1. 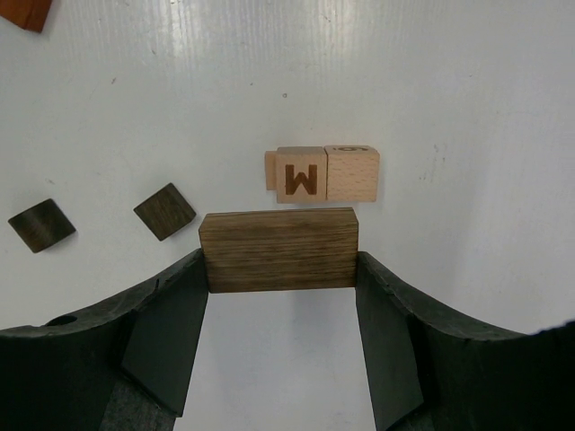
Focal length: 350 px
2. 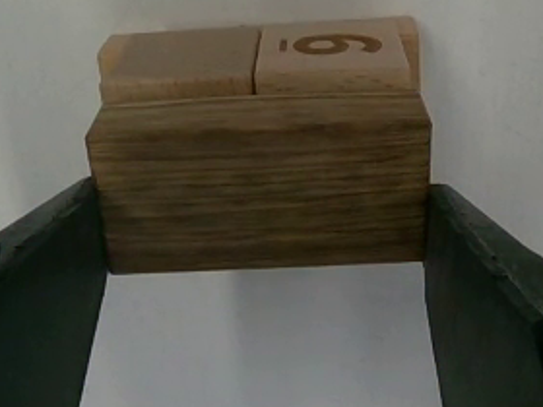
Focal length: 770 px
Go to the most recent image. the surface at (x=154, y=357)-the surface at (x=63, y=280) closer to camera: surface at (x=63, y=280)
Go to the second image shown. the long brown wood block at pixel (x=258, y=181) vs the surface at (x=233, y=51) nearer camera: long brown wood block at pixel (x=258, y=181)
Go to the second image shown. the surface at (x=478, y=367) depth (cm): 10.5
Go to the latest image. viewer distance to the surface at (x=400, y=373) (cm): 24.1
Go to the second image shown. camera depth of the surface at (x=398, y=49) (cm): 15.1
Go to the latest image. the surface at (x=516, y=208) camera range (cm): 20.8
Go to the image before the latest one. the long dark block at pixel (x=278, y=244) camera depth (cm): 13.2
